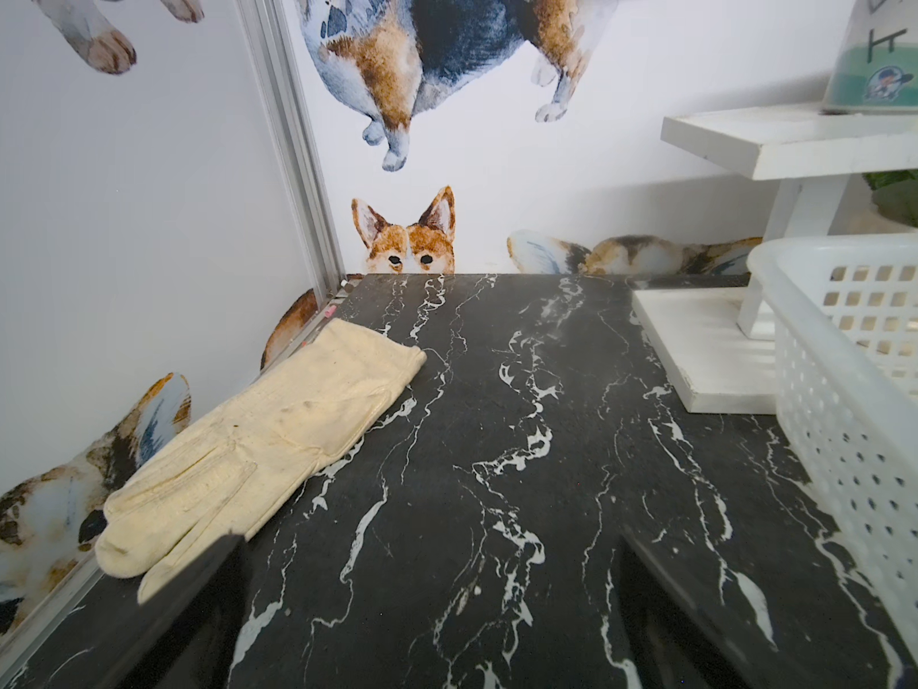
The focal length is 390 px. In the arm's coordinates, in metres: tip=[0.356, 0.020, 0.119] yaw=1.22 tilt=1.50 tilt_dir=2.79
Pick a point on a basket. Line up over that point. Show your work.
Basket: at (888, 482)
Where the gripper would land: below the image
Error right in the image ≈ 0.160 m
Error up in the image ≈ 0.037 m
Image right, in the arm's axes = (cos(yaw), sin(yaw)) = (cos(1.22), sin(1.22)) = (0.344, 0.939)
Image up, in the arm's axes = (-sin(yaw), cos(yaw)) = (-0.939, 0.344)
Move = error right × image right + error up × image up = 0.160 × (0.344, 0.939) + 0.037 × (-0.939, 0.344) = (0.020, 0.163) m
Goal = tip + move = (0.356, 0.020) + (0.020, 0.163) = (0.376, 0.183) m
Distance to move = √(0.020² + 0.163²) = 0.164 m
Lined up before the move (within 0.02 m)? 0.164 ≥ 0.02, so no
